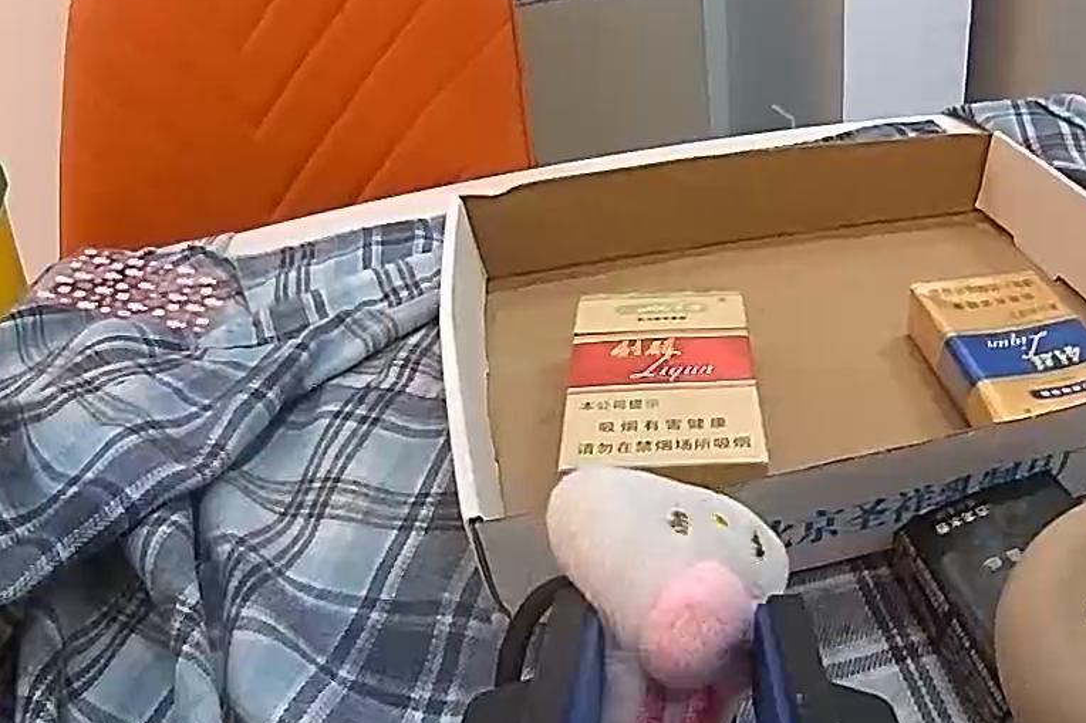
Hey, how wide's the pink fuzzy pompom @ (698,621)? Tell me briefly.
About 1.7 centimetres.

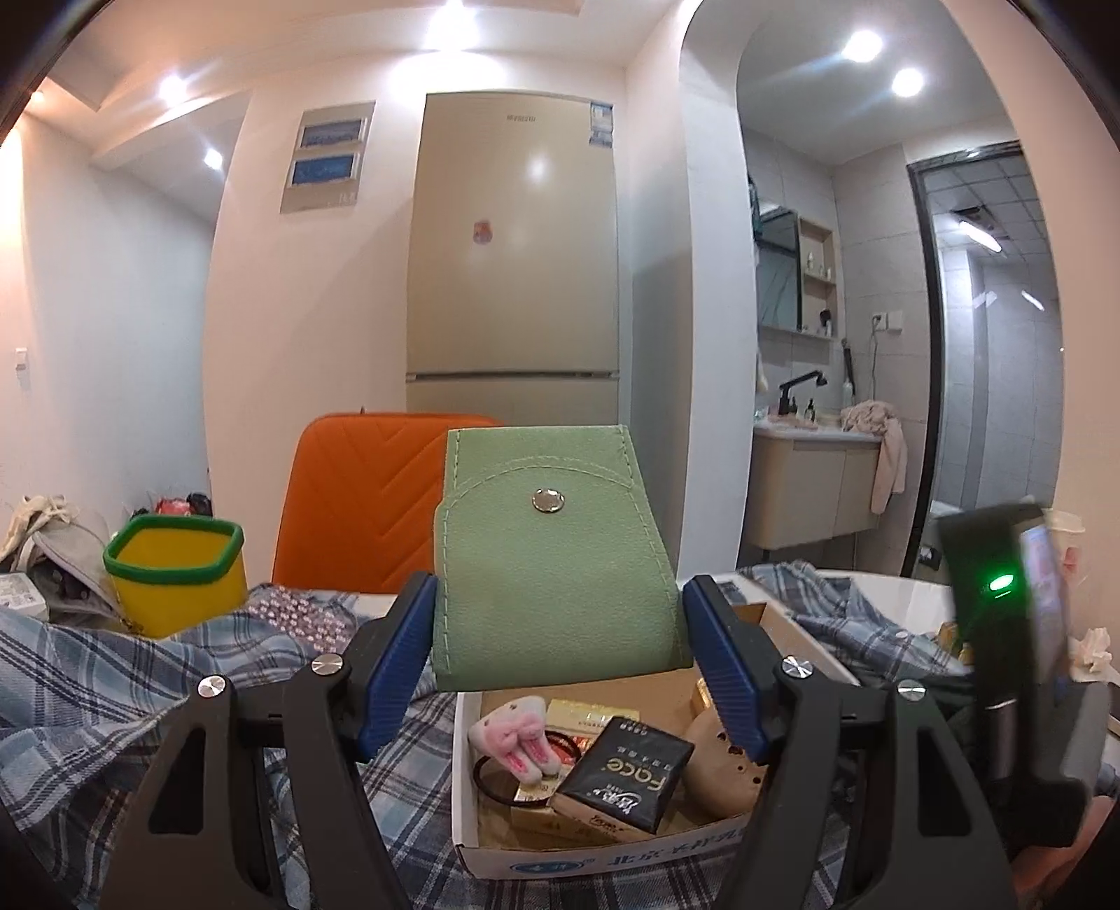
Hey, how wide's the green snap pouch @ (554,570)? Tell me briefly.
About 6.8 centimetres.

